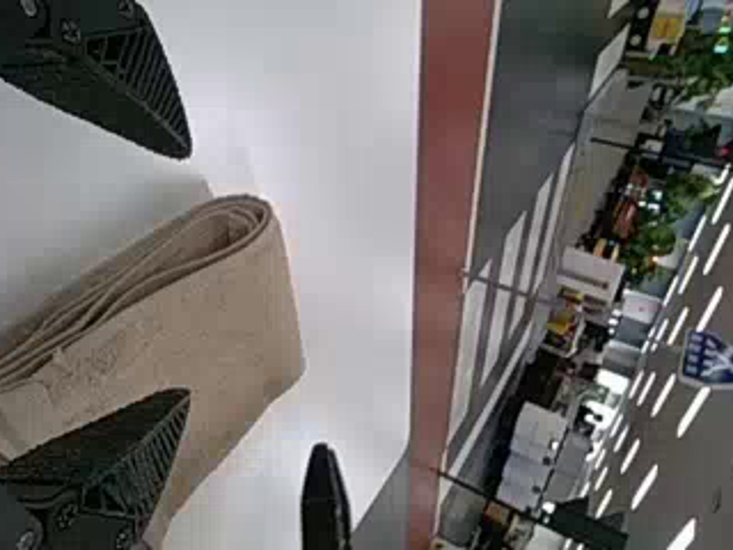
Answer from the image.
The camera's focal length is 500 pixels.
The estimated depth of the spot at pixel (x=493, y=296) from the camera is 184.6 inches.
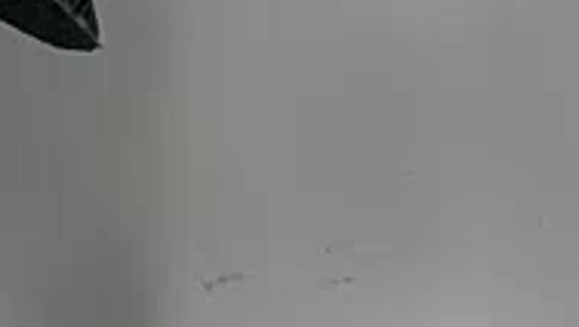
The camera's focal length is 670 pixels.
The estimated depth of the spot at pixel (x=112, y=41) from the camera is 9.8 inches.
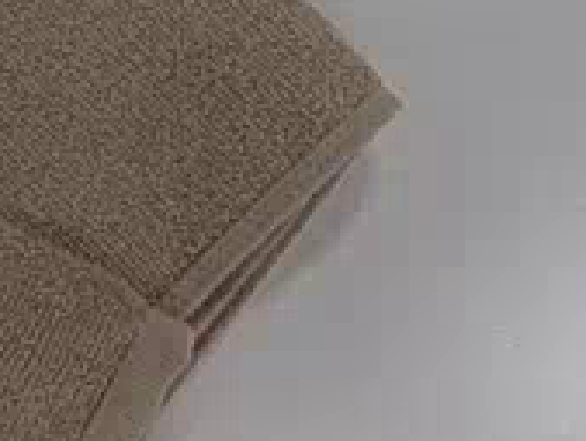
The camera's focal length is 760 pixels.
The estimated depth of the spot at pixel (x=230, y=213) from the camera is 8.5 inches.
